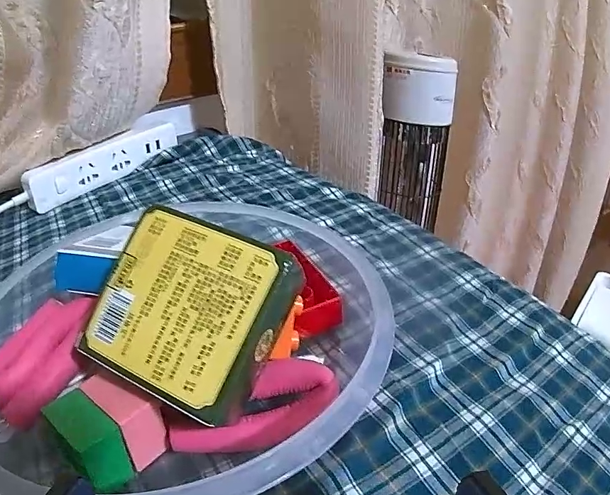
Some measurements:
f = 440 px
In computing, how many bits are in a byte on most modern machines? Eight bits
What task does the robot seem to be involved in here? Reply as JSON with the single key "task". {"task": "picking up objects from or placing them into a round plastic container"}
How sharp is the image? Somewhat soft and grainy
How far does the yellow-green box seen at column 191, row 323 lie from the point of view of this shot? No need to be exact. 146 mm
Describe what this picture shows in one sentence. A round translucent container full of mixed items, including a box with a yellow label, colourful blocks and something pink, sits on a plaid cloth in front of beige curtains.
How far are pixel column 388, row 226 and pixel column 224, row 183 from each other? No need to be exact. 172 mm
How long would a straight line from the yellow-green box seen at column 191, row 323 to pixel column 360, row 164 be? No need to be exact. 469 mm
